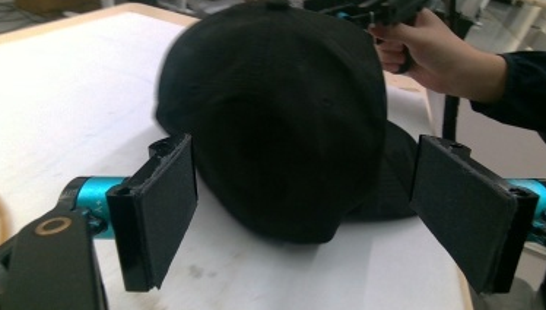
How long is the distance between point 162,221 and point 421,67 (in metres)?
0.39

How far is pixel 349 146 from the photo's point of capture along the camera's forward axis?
18.5 centimetres

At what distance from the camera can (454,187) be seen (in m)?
0.09

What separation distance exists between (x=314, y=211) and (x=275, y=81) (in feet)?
0.27

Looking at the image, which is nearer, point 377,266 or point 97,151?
point 377,266

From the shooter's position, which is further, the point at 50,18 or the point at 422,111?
the point at 50,18

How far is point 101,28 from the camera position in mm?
488

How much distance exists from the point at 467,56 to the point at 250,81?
11.91 inches

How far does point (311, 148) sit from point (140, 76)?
0.29 m

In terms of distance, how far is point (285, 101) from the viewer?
177mm

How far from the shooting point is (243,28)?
19.2cm

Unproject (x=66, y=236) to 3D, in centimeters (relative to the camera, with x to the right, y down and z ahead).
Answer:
(-4.0, 1.6, 6.2)

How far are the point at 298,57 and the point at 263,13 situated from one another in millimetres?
43

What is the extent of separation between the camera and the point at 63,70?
1.196ft

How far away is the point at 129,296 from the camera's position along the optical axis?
17.5 centimetres

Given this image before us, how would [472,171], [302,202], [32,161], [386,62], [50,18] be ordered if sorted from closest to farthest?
1. [472,171]
2. [302,202]
3. [32,161]
4. [386,62]
5. [50,18]

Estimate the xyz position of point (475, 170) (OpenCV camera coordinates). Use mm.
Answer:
(51, 4, 79)

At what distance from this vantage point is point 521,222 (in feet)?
0.22

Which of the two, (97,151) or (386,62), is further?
(386,62)

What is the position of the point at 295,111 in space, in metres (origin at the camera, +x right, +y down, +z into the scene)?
(0.013, -0.024, 0.177)

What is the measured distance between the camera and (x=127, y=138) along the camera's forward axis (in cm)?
28.8

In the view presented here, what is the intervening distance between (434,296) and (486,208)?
166mm

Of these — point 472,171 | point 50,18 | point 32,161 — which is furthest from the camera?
point 50,18
